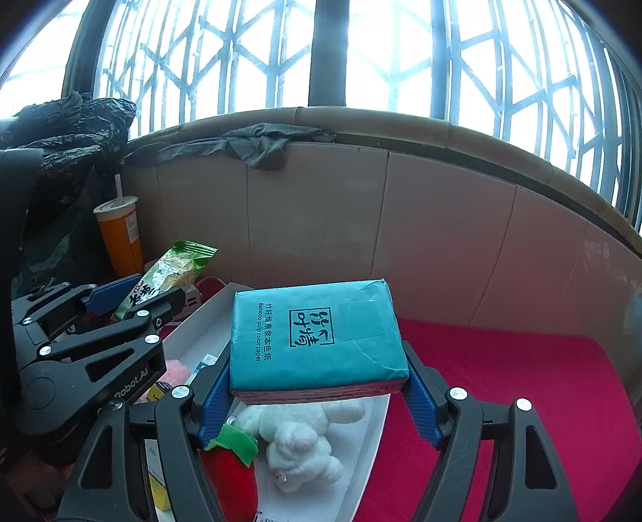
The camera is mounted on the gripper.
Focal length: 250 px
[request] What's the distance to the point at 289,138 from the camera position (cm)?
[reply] 30.2 centimeters, roughly.
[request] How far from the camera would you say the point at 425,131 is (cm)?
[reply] 27.6 centimeters from the camera.
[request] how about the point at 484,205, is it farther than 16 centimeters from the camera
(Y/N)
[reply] Y
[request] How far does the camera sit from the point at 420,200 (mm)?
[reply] About 300 millimeters.
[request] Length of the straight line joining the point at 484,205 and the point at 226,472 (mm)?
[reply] I get 420 millimeters.
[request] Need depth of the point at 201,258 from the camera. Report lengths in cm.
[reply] I'd say 17.2 centimeters.
